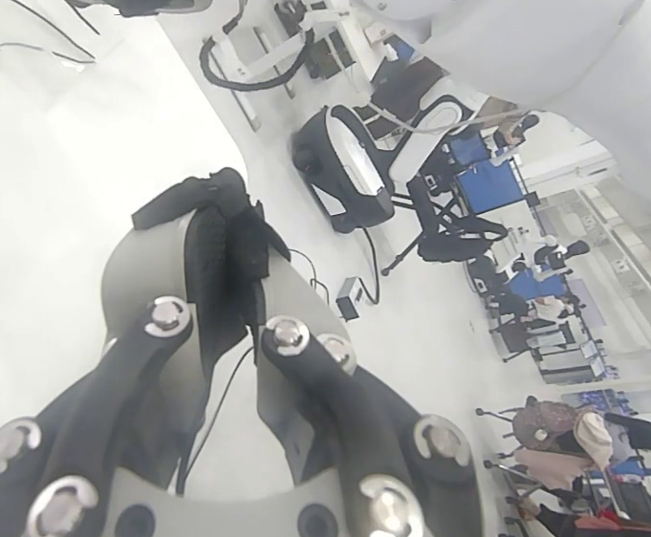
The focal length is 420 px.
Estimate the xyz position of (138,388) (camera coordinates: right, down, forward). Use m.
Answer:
(-0.036, 0.022, 0.077)

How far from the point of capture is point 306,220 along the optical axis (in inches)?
88.15

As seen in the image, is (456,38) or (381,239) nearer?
(456,38)

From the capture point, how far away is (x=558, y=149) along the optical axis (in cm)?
558.2

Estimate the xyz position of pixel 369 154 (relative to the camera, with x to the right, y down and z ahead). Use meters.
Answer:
(0.222, -0.651, 2.415)

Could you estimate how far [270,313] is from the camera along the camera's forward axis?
0.100m

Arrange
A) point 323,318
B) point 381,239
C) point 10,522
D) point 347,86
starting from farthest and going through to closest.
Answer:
point 347,86 → point 381,239 → point 323,318 → point 10,522

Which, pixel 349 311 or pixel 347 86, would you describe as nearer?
pixel 349 311

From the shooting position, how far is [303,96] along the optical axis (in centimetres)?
279.6

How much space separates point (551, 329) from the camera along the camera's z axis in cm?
532.8

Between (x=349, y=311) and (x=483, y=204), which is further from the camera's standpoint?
(x=483, y=204)

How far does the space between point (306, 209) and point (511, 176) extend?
1.851m

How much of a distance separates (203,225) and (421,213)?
10.247ft

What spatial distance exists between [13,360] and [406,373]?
2732 mm

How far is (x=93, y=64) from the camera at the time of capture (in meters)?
0.339

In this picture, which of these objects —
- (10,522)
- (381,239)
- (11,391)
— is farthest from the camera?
(381,239)

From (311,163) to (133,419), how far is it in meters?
2.285

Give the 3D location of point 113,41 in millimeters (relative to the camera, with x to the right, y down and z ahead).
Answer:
(-211, -227, 370)

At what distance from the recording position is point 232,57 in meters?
2.033

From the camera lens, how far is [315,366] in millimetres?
87

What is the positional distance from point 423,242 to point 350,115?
3.558 feet

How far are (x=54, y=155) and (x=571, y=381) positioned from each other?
6154 mm

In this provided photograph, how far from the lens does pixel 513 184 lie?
340.9cm
